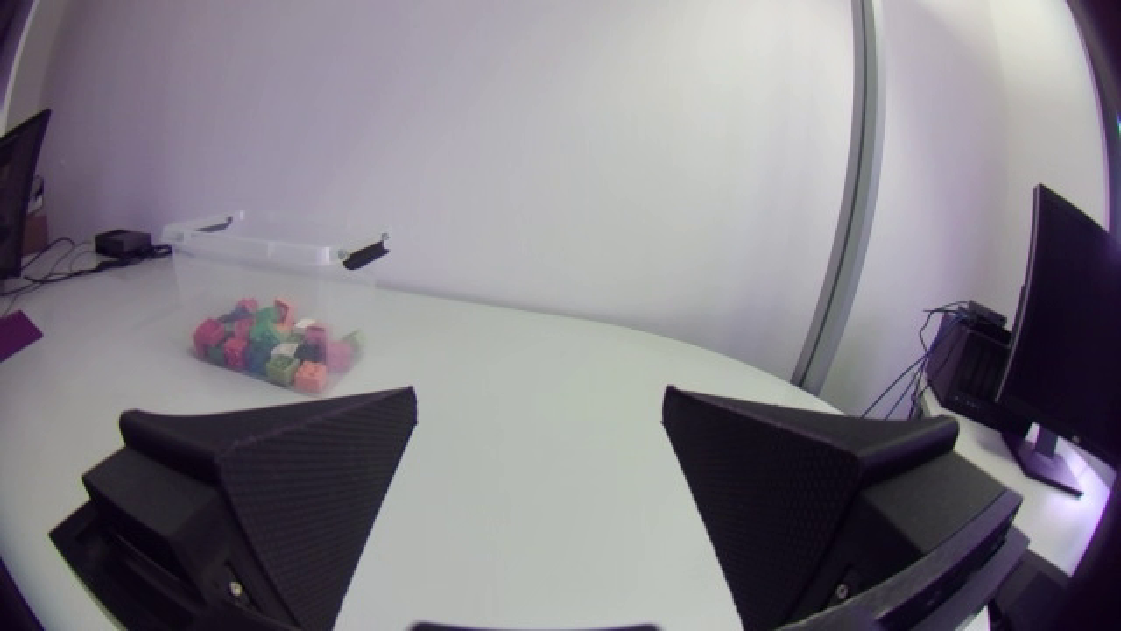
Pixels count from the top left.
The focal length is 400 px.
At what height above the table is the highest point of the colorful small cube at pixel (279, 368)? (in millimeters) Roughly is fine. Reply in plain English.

Its top is 41 millimeters up.

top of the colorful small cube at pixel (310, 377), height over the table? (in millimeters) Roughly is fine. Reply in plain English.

Its top is 39 millimeters up.

